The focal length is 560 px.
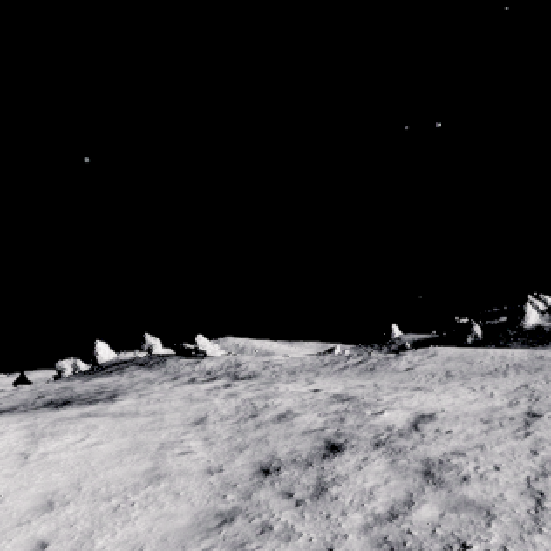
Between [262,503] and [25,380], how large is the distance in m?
72.2

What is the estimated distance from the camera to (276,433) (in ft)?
45.9

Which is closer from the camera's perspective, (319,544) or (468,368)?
(319,544)

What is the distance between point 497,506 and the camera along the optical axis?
8.84 m

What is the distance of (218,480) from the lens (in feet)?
34.5

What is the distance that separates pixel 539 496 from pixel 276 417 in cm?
800

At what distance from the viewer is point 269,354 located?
7763cm

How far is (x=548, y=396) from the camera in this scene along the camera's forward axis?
57.1 ft

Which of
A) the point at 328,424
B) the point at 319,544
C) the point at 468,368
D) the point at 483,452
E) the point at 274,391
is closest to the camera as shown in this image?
the point at 319,544

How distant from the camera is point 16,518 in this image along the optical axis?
8.61 metres

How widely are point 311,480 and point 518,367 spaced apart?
19.2m

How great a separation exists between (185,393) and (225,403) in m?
3.76

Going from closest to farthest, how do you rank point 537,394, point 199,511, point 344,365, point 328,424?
point 199,511 < point 328,424 < point 537,394 < point 344,365

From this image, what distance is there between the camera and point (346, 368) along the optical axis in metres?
32.3

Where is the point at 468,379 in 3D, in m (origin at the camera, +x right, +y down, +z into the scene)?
(8.10, 4.60, 23.69)

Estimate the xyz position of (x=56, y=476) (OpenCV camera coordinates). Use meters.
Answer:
(-4.29, 4.02, 10.44)

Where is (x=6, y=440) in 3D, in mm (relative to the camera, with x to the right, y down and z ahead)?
(-6214, 3881, 12300)

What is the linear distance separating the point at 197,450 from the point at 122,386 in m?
17.6

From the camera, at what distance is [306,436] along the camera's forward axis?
44.5 ft

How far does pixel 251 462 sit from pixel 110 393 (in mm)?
13857

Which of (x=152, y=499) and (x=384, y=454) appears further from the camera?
(x=384, y=454)

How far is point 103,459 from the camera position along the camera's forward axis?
1147 cm
